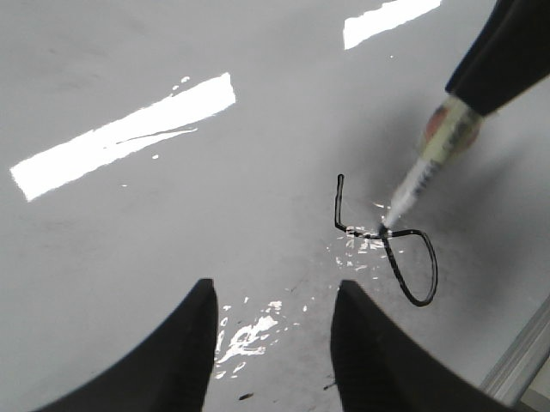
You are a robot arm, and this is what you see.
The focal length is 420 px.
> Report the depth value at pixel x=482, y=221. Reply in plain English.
Along the camera's viewing axis, pixel x=482, y=221 is 0.300 metres out.
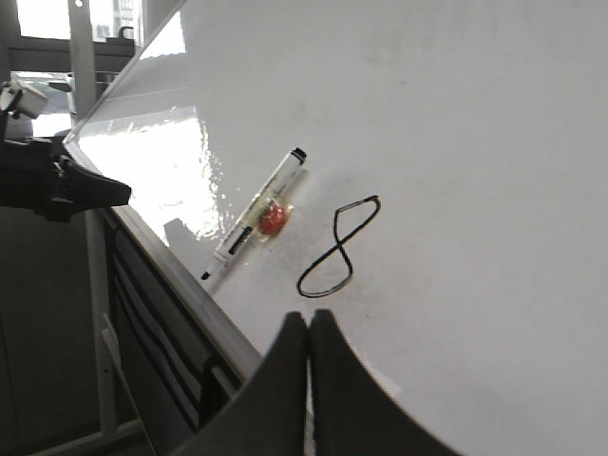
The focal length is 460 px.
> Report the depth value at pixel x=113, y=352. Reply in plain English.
Along the camera's viewing axis, pixel x=113, y=352 is 1.063 metres out.
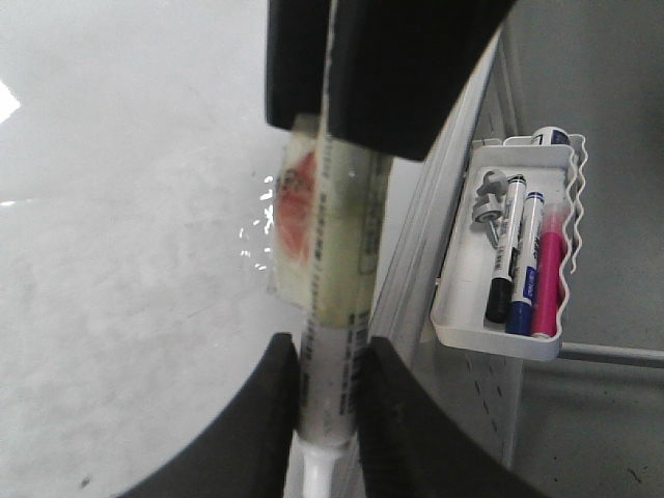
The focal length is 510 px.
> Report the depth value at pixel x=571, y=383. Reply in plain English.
Along the camera's viewing axis, pixel x=571, y=383 is 1.104 metres out.
